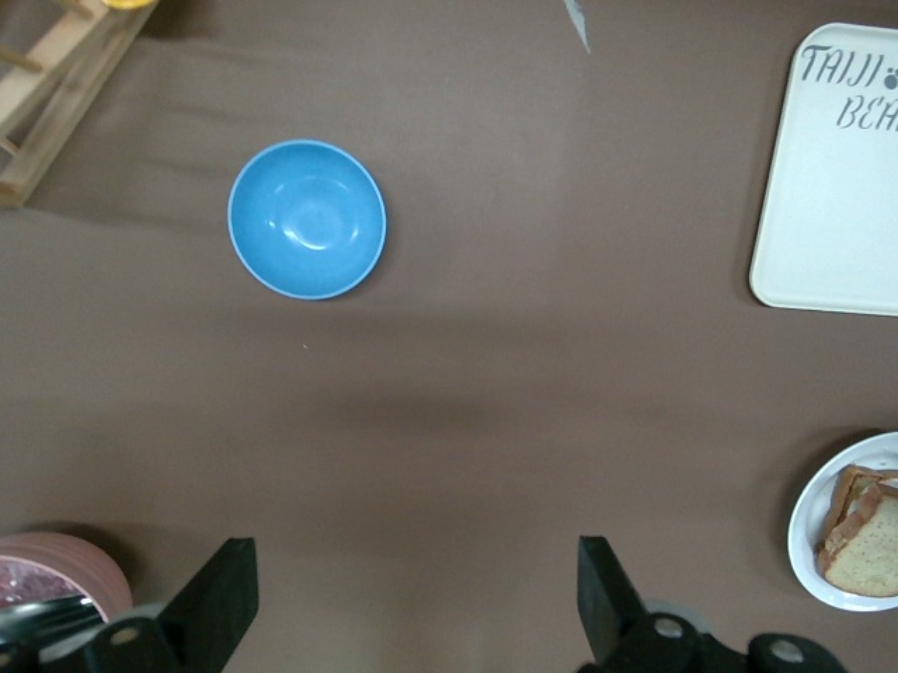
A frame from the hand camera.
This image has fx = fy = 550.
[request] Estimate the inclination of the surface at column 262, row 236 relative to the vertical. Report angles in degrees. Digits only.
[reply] 48
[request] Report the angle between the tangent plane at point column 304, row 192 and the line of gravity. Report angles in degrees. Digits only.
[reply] 71
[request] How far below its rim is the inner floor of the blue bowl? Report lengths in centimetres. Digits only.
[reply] 3.7
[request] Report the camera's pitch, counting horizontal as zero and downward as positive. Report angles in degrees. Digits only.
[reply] 78
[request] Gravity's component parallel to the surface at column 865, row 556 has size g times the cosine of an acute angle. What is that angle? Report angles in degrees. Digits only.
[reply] 78
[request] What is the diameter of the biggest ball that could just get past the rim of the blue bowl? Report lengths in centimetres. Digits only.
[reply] 12.5
